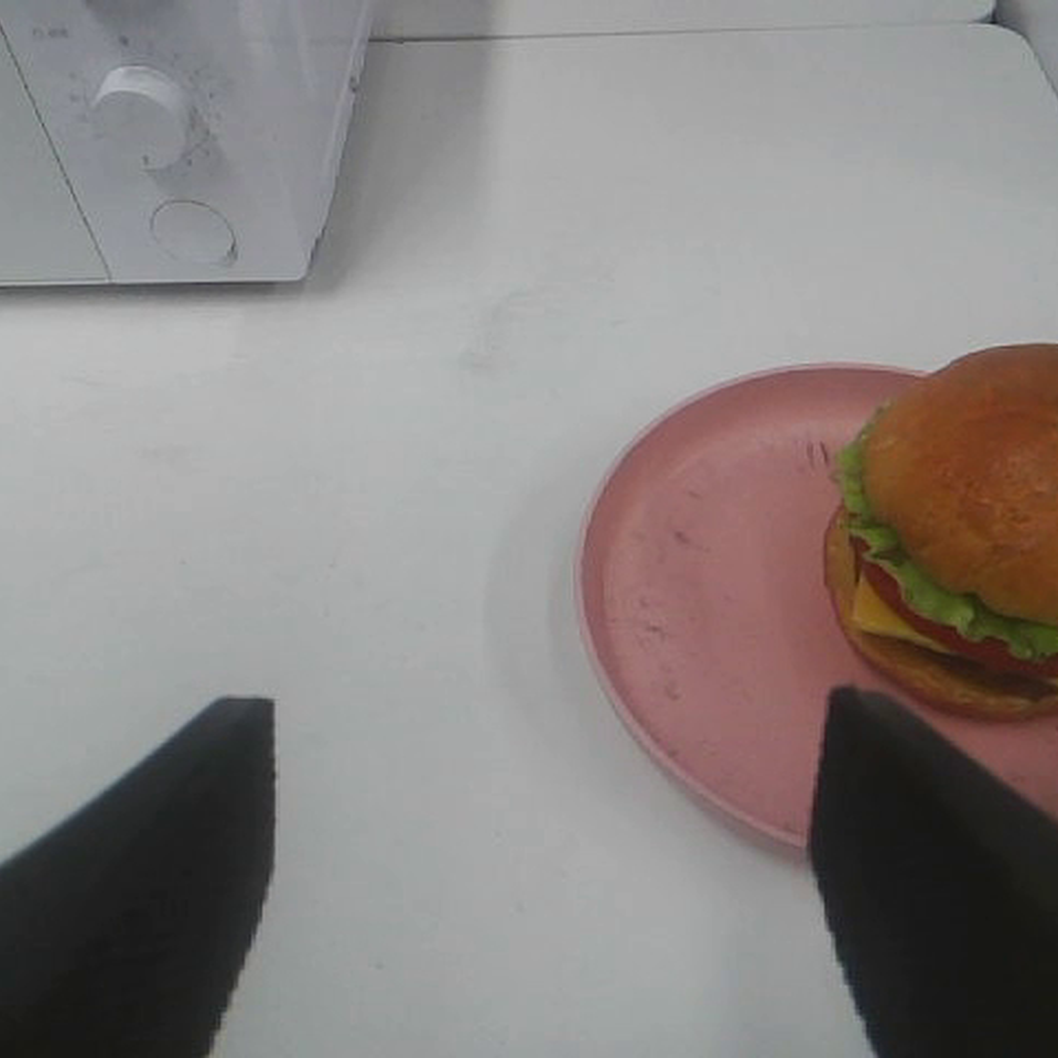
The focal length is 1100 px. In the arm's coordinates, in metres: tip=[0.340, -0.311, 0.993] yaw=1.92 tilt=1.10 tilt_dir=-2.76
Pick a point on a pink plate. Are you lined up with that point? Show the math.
Pink plate: at (721, 596)
Where the gripper would land if it went straight down: below the picture
Gap right in the picture ≈ 0.060 m
Gap up in the picture ≈ 0.185 m
Picture right, in the arm's axes = (cos(yaw), sin(yaw)) = (cos(1.92), sin(1.92)) = (-0.342, 0.940)
Picture up, in the arm's axes = (-sin(yaw), cos(yaw)) = (-0.940, -0.342)
Move = gap right × picture right + gap up × picture up = 0.060 × (-0.342, 0.940) + 0.185 × (-0.940, -0.342) = (-0.194, -0.007) m
Target = tip + move = (0.340, -0.311) + (-0.194, -0.007) = (0.146, -0.318) m
Distance to move = √((-0.194)² + (-0.007)²) = 0.194 m
Lined up (within 0.02 m)? 0.194 ≥ 0.02, so no
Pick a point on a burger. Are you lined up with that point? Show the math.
Burger: at (1030, 530)
Where the gripper would land if it went straight down: below the picture
Gap right in the picture ≈ 0.132 m
Gap up in the picture ≈ 0.139 m
Picture right, in the arm's axes = (cos(yaw), sin(yaw)) = (cos(1.92), sin(1.92)) = (-0.342, 0.940)
Picture up, in the arm's axes = (-sin(yaw), cos(yaw)) = (-0.940, -0.342)
Move = gap right × picture right + gap up × picture up = 0.132 × (-0.342, 0.940) + 0.139 × (-0.940, -0.342) = (-0.176, 0.077) m
Target = tip + move = (0.340, -0.311) + (-0.176, 0.077) = (0.164, -0.234) m
Distance to move = √((-0.176)² + 0.077²) = 0.192 m
Lined up (within 0.02 m)? 0.192 ≥ 0.02, so no
